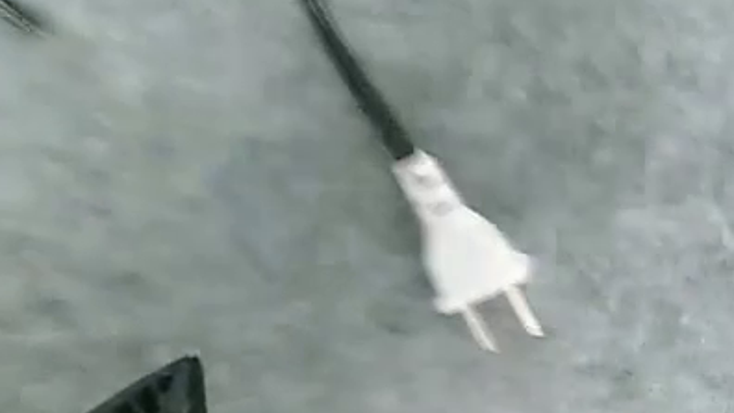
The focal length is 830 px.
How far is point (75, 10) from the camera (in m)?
0.19
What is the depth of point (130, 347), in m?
0.20
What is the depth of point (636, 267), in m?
0.23
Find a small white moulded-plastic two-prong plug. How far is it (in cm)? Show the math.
Position in the image: (475, 267)
Edge pixels: (423, 261), (502, 236)
Apparent size = √((502 − 423)² + (261 − 236)²) = 83 px
True size ≈ 2.1 cm
Depth = focal length × true size / apparent size = 830 × 2.1 / 83 = 21.0 cm
